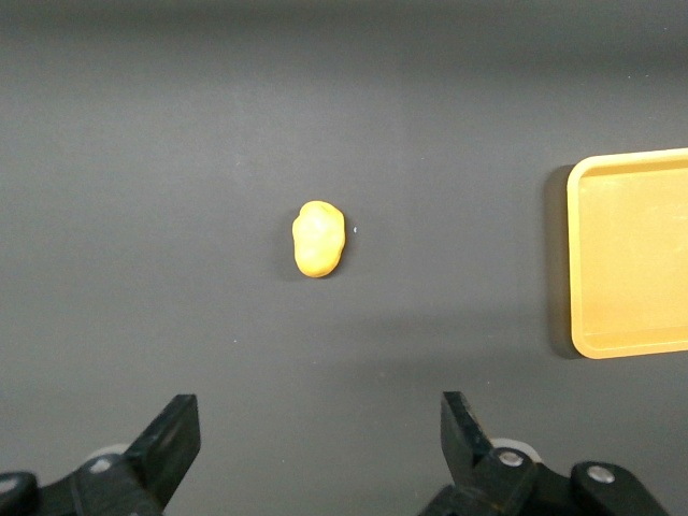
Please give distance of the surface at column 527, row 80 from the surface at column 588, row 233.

approximately 21.7 centimetres

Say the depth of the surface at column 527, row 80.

approximately 53.3 centimetres

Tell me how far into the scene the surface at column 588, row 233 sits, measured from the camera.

approximately 55.1 centimetres

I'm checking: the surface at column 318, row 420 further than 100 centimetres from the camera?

nope

